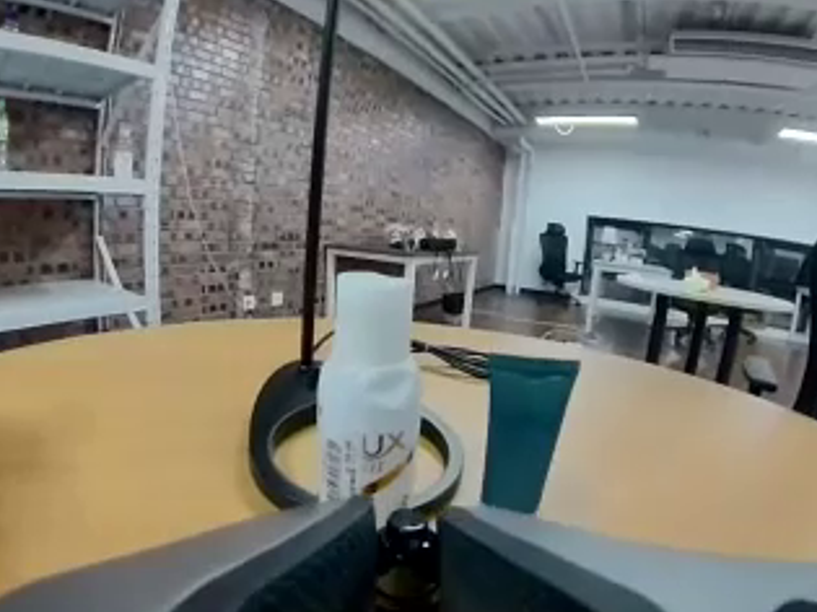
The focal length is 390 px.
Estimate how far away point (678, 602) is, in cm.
5.3
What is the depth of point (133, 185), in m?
1.21
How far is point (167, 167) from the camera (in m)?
1.87
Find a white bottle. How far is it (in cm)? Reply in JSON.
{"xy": [369, 377], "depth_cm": 13.1}
